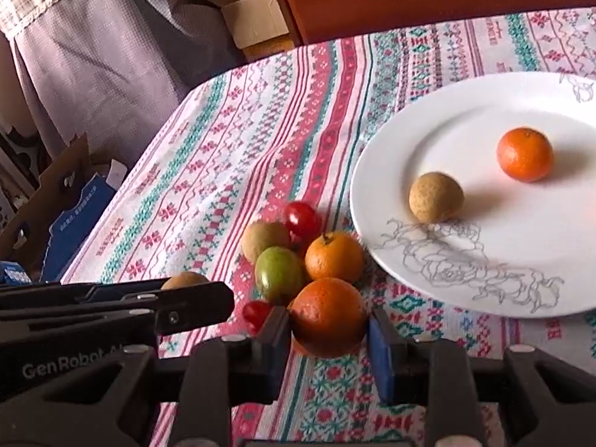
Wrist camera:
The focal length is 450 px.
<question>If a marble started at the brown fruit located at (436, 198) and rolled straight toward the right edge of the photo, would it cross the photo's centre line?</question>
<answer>no</answer>
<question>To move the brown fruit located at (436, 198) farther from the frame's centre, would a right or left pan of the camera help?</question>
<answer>left</answer>
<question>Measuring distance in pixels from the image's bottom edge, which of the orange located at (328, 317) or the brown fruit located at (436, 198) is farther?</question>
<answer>the brown fruit</answer>
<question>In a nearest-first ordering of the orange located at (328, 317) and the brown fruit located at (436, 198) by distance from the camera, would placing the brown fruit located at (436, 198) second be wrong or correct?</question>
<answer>correct</answer>
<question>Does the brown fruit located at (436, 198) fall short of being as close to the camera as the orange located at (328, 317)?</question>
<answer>yes</answer>
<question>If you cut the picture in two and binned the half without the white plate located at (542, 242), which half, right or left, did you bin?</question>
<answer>left</answer>
